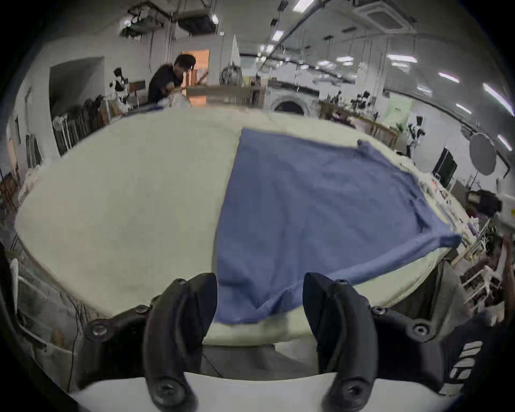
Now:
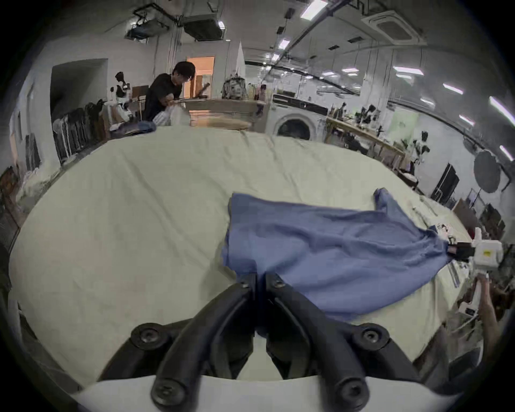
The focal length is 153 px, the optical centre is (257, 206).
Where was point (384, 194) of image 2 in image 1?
[367, 144]
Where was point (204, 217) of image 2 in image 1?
[217, 141]
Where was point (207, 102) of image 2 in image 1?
[206, 88]
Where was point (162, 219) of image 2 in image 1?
[183, 143]
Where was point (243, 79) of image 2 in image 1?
[240, 68]
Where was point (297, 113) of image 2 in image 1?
[290, 95]
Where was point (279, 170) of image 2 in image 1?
[274, 125]
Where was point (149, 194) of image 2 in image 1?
[169, 134]
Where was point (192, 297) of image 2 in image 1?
[208, 175]
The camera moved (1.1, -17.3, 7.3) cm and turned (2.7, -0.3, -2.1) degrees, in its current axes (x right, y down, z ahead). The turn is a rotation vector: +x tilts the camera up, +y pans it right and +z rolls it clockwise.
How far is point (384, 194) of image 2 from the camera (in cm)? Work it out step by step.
Match in image 1: (367, 144)
Lens distortion: too large to triangulate
Depth ≈ 42.9 cm
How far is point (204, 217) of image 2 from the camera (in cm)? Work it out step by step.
Match in image 1: (217, 141)
Lens distortion: too large to triangulate
Depth ≈ 29.0 cm
